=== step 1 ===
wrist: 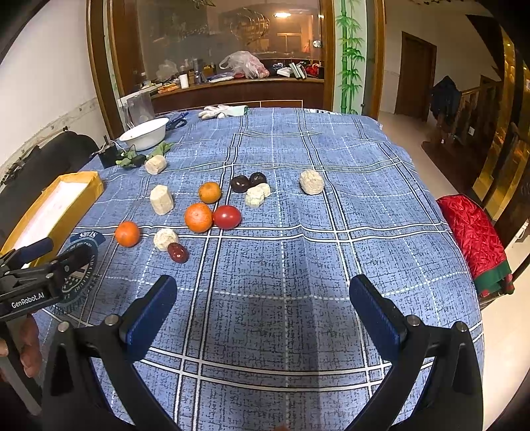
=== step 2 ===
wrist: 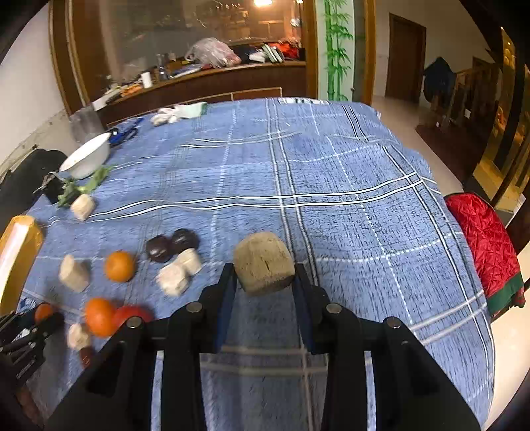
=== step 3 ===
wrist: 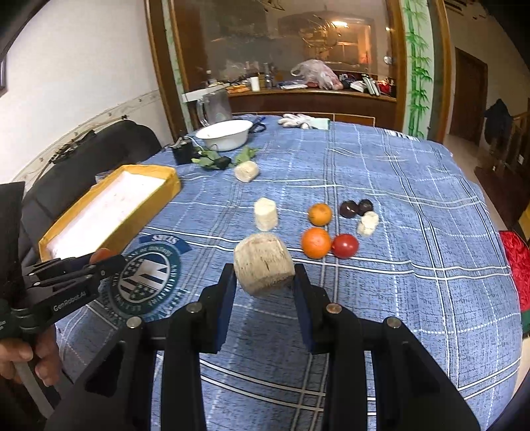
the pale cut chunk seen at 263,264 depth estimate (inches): 4
